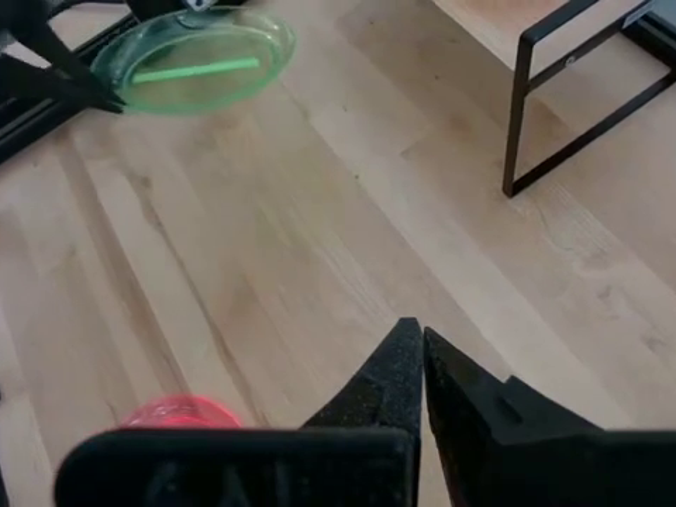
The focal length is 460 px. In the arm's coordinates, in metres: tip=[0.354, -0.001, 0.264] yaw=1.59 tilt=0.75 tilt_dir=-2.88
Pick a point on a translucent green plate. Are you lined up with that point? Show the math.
Translucent green plate: pixel (193, 61)
Where the gripper would land, going straight down: (460, 402)
Offset right in the picture ≈ -0.185 m
Offset up in the picture ≈ 0.250 m
Picture right, in the arm's axes = (cos(yaw), sin(yaw)) = (cos(1.59), sin(1.59)) = (-0.019, 1.000)
Picture up, in the arm's axes = (-sin(yaw), cos(yaw)) = (-1.000, -0.019)
Move = offset right · picture right + offset up · picture up = -0.185 · (-0.019, 1.000) + 0.250 · (-1.000, -0.019) = (-0.246, -0.190) m
Target = tip + move = (0.354, -0.001) + (-0.246, -0.190) = (0.108, -0.191) m
Distance to move = √((-0.246)² + (-0.190)²) = 0.311 m
Lined up (within 0.02 m)? 0.311 ≥ 0.02, so no
